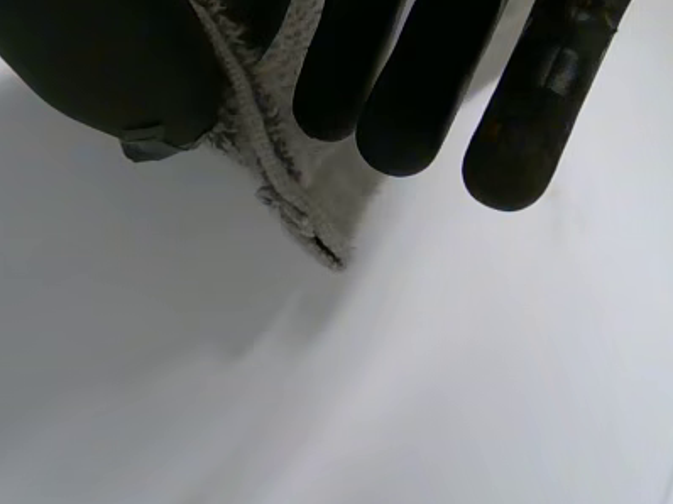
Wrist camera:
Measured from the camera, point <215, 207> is 18.3 centimeters away.
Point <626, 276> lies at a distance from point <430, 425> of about 13.8 centimeters.
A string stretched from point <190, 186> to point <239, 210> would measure 1.6 centimeters.
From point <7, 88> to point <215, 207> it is 6.1 centimeters.
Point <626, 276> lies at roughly 29.3 centimeters from the camera.
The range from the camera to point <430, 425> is 20.2 centimeters.
